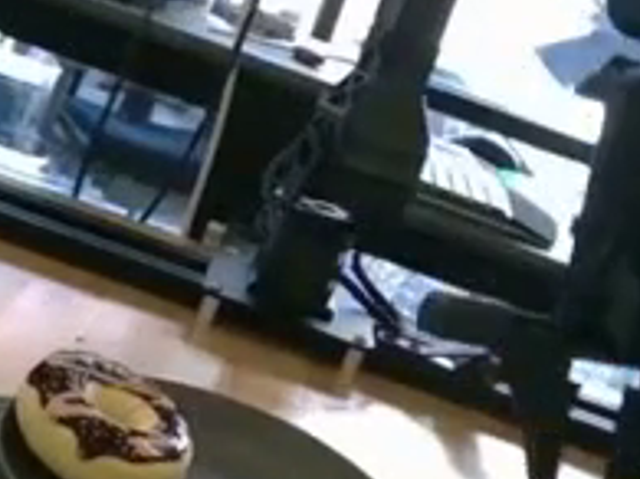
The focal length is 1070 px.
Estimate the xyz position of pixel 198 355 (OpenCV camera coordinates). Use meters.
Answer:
(-0.082, 0.078, 0.699)

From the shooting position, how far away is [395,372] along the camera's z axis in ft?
2.656

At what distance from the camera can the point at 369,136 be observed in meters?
0.731

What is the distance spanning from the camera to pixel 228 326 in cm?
77.7

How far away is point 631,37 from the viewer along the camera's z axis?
1.756 ft

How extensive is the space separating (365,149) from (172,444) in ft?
1.062

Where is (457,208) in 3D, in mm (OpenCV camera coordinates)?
(130, -27, 1075)

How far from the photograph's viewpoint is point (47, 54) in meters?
1.192

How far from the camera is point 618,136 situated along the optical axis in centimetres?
52.7

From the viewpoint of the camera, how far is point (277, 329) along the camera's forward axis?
0.787 m

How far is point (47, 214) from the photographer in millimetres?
829

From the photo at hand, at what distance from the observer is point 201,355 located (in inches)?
27.63

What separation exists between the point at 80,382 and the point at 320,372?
309 mm

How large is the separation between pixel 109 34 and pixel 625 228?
78.5 centimetres

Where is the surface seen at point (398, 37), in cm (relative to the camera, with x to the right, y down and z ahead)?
(4.7, -12.8, 71.9)
